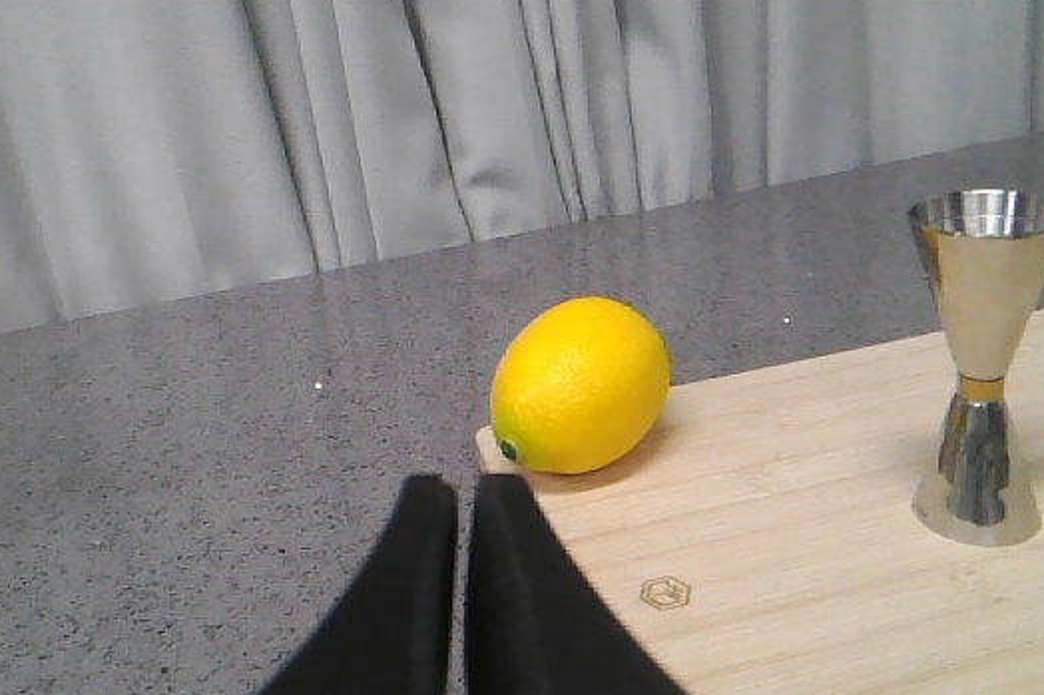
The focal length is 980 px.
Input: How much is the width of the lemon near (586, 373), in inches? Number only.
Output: 3.2
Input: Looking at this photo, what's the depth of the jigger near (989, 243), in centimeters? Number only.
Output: 30.1
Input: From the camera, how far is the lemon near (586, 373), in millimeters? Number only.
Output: 385
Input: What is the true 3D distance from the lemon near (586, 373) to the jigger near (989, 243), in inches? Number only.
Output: 5.8
